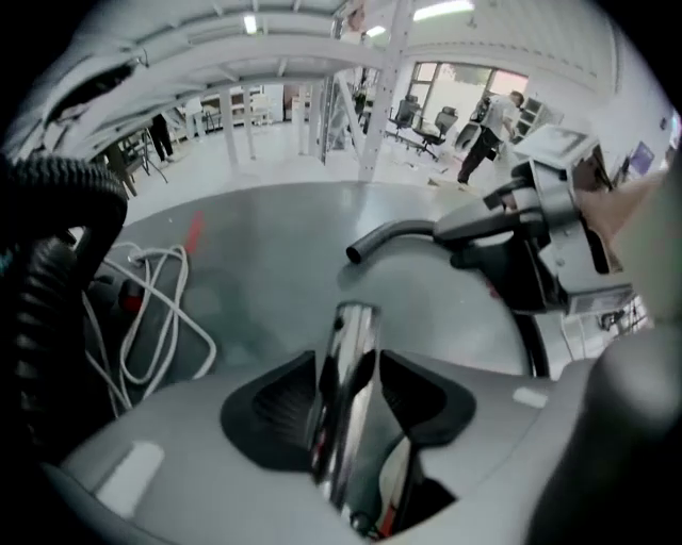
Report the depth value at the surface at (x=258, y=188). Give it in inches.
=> Around 14.3 inches.
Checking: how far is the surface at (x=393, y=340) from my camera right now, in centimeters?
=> Around 20.6 centimeters.
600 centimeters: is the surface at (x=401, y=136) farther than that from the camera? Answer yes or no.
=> No.
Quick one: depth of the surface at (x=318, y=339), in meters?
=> Around 0.193 meters.
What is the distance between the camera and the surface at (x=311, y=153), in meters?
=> Around 0.872 meters.
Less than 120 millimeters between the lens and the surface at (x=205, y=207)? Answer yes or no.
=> No.
